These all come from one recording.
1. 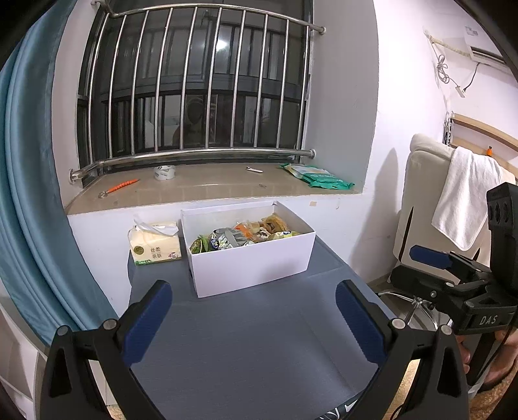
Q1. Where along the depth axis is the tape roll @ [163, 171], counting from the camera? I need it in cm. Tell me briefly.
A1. Looks like 74.3 cm.

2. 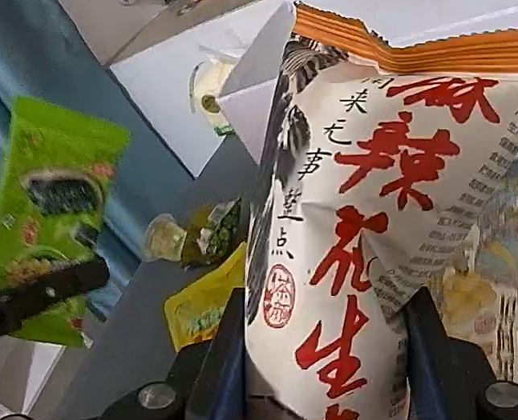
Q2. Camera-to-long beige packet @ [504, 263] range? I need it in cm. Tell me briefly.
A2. Depth: 22.6 cm.

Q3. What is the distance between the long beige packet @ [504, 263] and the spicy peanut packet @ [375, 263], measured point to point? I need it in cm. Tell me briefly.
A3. Around 16.9 cm.

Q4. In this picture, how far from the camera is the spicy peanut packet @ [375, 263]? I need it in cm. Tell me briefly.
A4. That's 9.1 cm.

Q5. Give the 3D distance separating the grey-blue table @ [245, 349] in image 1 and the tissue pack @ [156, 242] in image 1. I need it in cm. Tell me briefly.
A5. The distance is about 32.8 cm.

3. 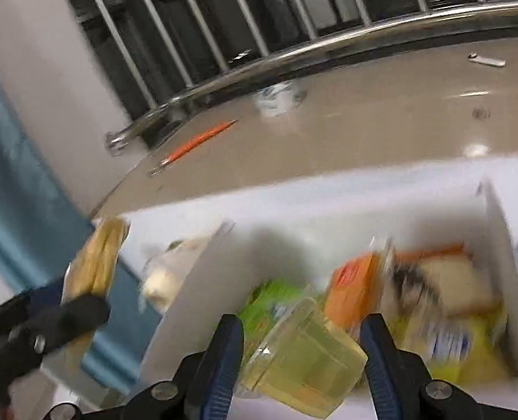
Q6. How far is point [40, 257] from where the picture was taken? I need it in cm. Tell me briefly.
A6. Roughly 58.3 cm from the viewpoint.

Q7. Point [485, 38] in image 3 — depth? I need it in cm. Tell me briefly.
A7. I'd estimate 60.8 cm.

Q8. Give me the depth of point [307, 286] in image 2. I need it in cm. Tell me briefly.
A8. Looks like 9.3 cm.

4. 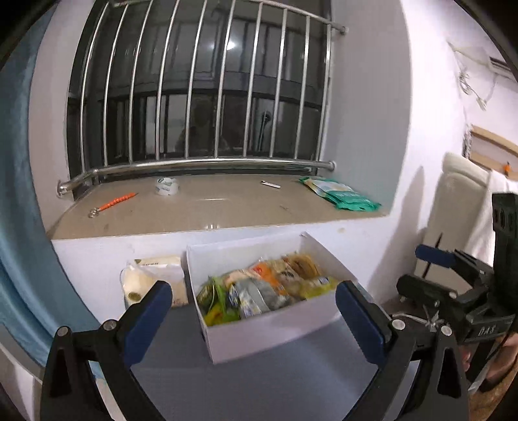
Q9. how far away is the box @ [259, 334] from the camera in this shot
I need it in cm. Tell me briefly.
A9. The camera is 27.5 cm from the box @ [259, 334].

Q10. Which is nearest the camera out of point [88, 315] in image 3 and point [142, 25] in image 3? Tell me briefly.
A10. Point [88, 315] in image 3, it seems.

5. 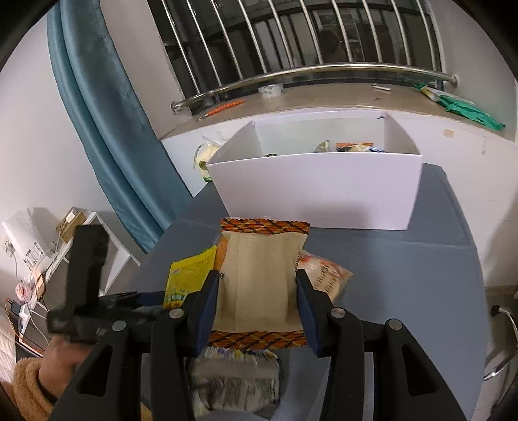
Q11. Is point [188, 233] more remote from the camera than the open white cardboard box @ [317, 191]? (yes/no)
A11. Yes.

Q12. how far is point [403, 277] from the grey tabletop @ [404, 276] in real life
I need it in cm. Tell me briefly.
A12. My estimate is 0.4 cm.

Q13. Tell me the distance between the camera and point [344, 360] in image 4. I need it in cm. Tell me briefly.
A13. Somewhere near 28.8 cm.

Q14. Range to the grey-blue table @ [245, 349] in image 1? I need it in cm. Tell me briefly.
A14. Its depth is about 30.3 cm.

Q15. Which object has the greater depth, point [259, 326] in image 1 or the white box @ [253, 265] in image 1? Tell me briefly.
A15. The white box @ [253, 265] in image 1 is farther.

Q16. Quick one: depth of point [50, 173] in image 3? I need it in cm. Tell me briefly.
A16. I'd estimate 60.9 cm.

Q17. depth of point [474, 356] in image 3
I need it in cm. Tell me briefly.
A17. Approximately 17.0 cm.

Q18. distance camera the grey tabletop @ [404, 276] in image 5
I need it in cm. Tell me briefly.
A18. 18.7 cm, roughly.

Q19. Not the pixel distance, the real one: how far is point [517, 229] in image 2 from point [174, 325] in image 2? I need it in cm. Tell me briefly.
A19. About 24.3 cm.

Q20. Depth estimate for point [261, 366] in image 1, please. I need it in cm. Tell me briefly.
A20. That's 27.4 cm.

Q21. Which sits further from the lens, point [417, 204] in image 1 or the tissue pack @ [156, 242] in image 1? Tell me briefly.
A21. Point [417, 204] in image 1 is further away.

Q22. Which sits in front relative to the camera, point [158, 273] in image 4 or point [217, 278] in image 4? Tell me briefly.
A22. Point [158, 273] in image 4 is closer.

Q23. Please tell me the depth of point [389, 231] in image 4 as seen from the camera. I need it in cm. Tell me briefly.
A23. Estimated at 72.4 cm.

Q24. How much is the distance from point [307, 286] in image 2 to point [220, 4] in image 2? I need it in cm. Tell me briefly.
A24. ~71.1 cm

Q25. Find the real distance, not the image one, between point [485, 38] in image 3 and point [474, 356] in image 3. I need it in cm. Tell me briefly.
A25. Roughly 75.8 cm.

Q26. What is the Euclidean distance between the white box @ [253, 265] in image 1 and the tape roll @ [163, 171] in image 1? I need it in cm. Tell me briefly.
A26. About 58.1 cm.

